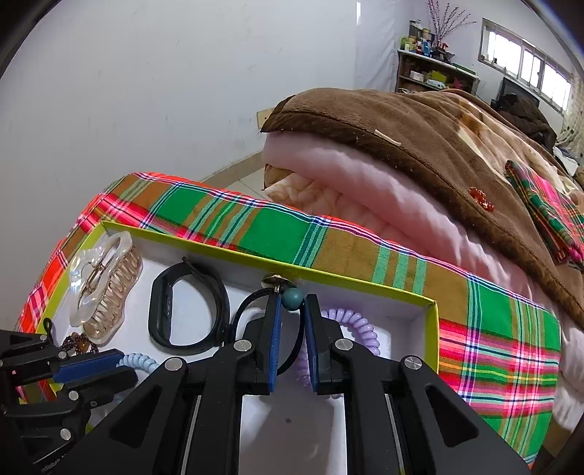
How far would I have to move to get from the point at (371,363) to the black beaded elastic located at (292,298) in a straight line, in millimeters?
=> 61 mm
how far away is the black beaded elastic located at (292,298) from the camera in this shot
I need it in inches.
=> 4.8 in
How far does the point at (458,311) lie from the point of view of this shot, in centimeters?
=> 12.6 cm
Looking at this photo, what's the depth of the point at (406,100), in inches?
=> 13.8 in
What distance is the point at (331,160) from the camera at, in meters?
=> 0.283 m
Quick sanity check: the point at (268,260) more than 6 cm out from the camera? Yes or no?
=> yes
